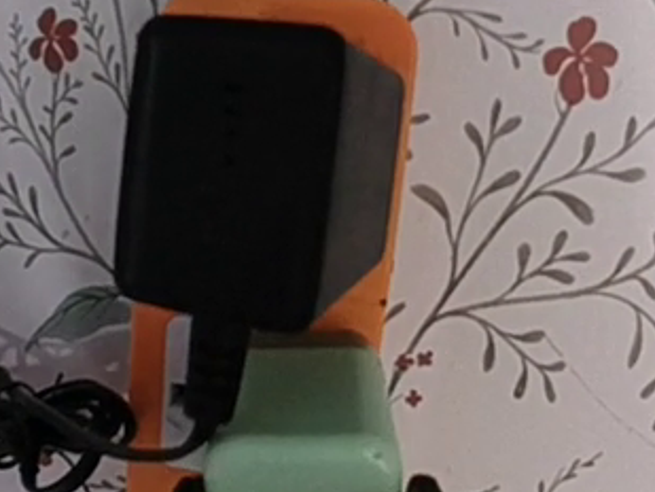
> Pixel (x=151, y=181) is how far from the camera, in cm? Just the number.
8.1
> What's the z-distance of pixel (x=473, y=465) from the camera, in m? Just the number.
0.174
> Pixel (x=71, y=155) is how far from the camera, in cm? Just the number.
16.4
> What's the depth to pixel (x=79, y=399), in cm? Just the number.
14.3
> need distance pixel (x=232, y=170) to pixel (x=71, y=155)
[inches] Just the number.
3.9
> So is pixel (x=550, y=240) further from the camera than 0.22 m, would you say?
no
